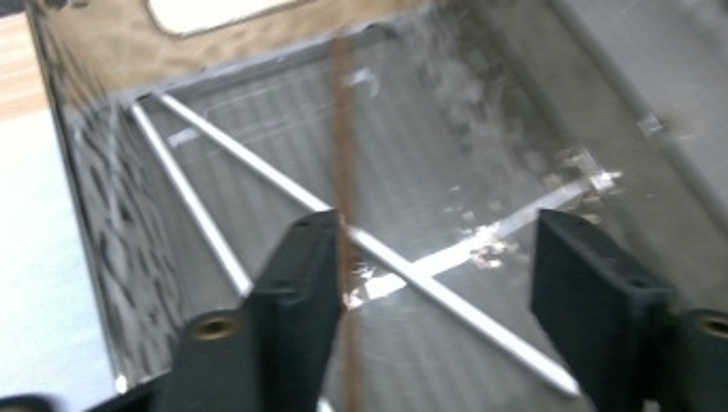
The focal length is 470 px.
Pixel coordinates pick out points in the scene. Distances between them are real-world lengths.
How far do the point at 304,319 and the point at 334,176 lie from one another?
16.2cm

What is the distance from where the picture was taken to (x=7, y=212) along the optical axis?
222mm

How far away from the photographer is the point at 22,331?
0.200 meters

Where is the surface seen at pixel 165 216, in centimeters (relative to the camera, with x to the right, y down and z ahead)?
(-9.1, 0.5, 22.1)

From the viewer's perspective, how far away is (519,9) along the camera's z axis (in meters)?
0.197

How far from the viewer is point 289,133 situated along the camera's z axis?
0.789ft

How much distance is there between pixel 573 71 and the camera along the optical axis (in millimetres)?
180

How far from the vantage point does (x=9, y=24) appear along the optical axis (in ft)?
0.885

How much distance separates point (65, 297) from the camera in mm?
206

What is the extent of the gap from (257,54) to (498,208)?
0.153 meters

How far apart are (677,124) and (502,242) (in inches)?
5.02

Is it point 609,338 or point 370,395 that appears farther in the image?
point 370,395

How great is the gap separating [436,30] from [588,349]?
0.572ft

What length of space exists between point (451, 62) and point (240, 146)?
0.109m

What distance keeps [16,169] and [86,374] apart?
0.353 ft

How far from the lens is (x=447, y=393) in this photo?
0.189 metres

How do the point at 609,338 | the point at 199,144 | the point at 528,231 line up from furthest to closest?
1. the point at 199,144
2. the point at 528,231
3. the point at 609,338

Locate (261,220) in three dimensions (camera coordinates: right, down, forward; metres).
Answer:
(-0.047, 0.007, 0.221)

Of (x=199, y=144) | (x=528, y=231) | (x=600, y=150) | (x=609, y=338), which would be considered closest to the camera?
(x=609, y=338)

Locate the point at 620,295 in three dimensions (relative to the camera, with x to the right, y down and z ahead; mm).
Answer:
(39, 14, 67)

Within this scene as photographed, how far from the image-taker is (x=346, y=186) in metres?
0.228

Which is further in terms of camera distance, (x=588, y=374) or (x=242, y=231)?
(x=242, y=231)

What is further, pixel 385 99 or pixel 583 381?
pixel 385 99
